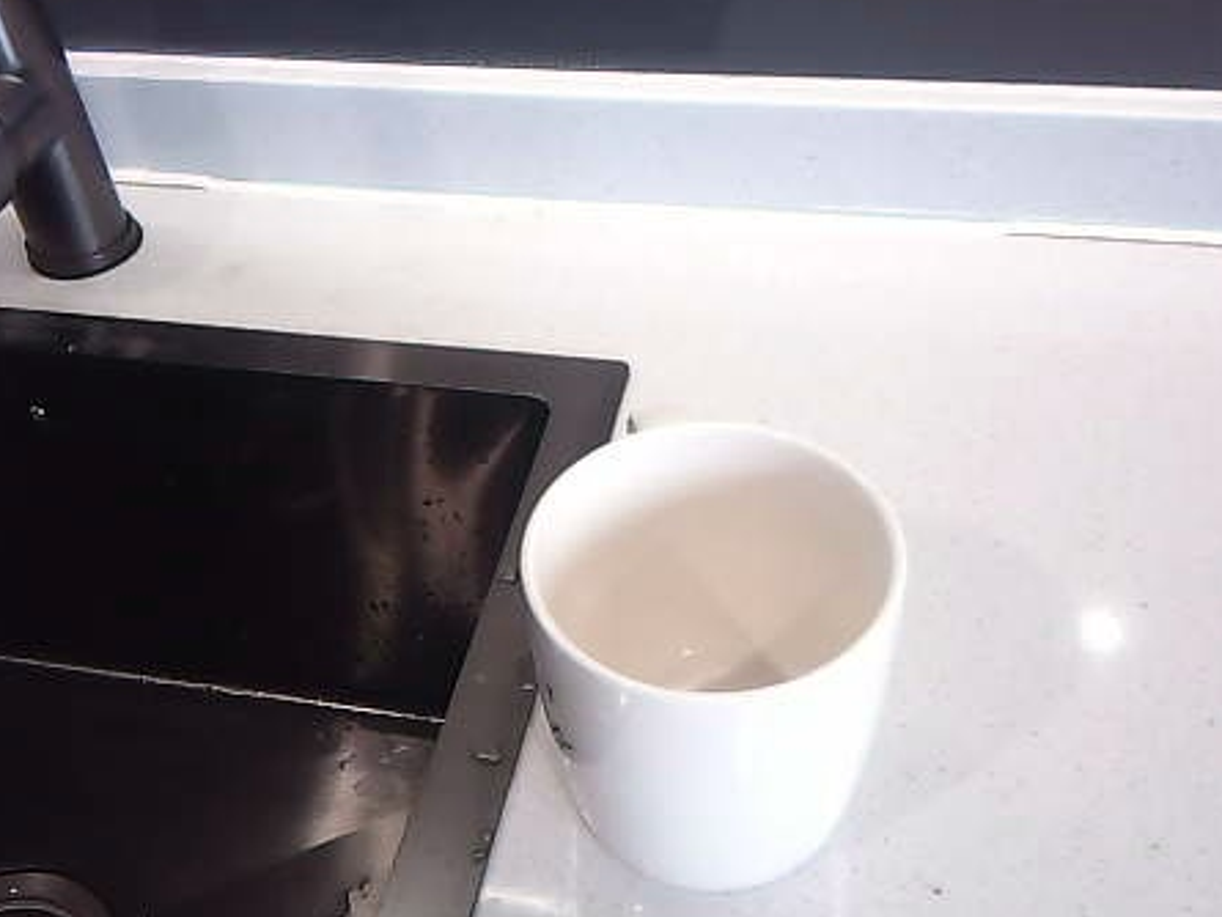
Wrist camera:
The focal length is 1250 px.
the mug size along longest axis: 11.6 centimeters
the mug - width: 7.7 centimeters
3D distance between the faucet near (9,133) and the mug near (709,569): 32.4 centimeters
